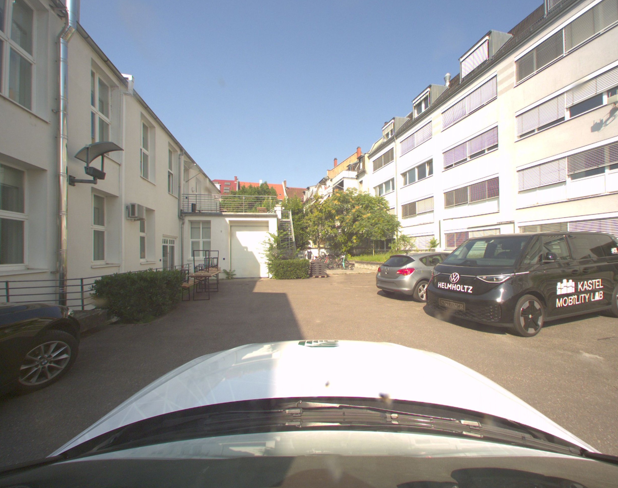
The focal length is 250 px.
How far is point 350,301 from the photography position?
293 inches

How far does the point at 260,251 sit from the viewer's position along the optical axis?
1629 cm

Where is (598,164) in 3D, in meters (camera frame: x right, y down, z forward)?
(12.56, -3.38, 10.34)

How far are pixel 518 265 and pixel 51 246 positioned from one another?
10.4 m

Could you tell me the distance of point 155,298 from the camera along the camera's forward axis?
5.39 metres

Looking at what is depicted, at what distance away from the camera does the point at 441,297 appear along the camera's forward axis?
5093mm

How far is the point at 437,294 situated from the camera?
5060 millimetres

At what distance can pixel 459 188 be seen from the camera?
17.3 meters

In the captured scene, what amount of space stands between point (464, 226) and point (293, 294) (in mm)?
14169

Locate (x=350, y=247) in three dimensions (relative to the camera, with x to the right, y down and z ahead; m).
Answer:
(4.11, 0.31, 24.15)

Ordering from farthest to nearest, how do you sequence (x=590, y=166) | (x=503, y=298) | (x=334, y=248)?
(x=334, y=248), (x=590, y=166), (x=503, y=298)

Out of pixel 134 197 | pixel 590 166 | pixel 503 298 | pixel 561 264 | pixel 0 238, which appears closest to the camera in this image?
pixel 503 298

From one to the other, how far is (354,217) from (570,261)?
18337 millimetres

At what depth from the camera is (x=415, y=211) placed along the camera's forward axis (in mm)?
21787

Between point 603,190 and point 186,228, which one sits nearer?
point 603,190

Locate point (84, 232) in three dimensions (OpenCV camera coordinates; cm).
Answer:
(-654, -33, 735)

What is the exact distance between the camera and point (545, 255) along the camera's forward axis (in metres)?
4.54

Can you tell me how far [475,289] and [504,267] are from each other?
63 cm

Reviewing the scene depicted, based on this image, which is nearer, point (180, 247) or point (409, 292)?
point (409, 292)

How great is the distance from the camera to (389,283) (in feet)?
24.8

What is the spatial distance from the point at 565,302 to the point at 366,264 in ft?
47.7

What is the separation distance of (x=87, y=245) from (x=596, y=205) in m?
19.3

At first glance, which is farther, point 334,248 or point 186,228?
point 334,248
